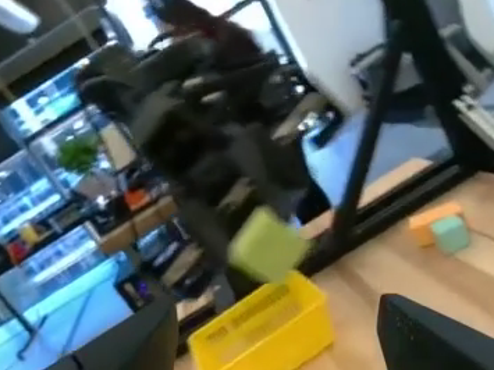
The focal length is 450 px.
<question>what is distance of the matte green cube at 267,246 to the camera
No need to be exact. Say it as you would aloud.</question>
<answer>Two hundred forty-eight millimetres</answer>
